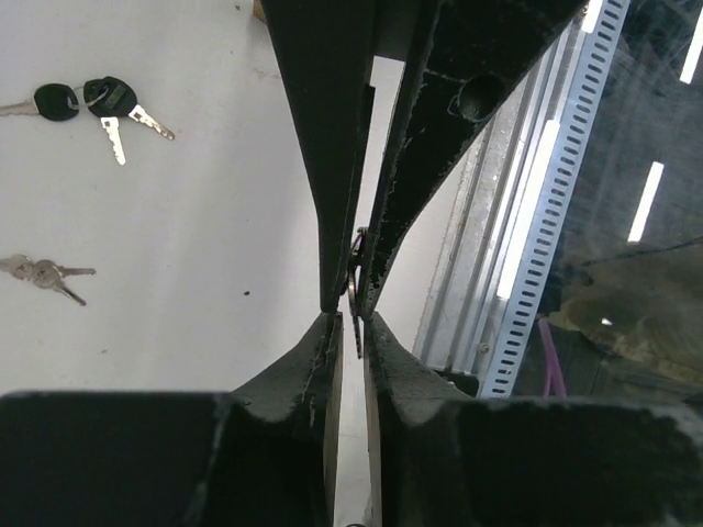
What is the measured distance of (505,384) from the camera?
0.462 m

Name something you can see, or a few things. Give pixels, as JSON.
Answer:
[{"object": "key", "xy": [355, 283]}]

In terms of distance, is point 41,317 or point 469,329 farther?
point 469,329

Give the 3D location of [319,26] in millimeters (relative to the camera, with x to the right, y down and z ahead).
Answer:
(-5, -38, 68)

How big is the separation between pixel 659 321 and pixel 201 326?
0.513 meters

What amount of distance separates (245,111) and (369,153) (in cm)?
11.3

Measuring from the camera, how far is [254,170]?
1.208ft

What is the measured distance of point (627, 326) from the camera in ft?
1.619

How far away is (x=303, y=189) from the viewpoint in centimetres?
38.0

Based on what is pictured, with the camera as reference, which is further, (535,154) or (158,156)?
(535,154)

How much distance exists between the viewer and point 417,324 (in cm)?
42.6

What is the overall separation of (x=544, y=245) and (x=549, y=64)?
0.591ft

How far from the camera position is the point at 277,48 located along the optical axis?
7.3 centimetres

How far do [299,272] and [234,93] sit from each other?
161mm

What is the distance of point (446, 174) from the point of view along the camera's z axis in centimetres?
9.0

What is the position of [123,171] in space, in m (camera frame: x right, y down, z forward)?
(-0.184, -0.077, 0.344)

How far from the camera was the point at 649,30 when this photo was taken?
44.3 cm

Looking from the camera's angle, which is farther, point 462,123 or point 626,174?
point 626,174
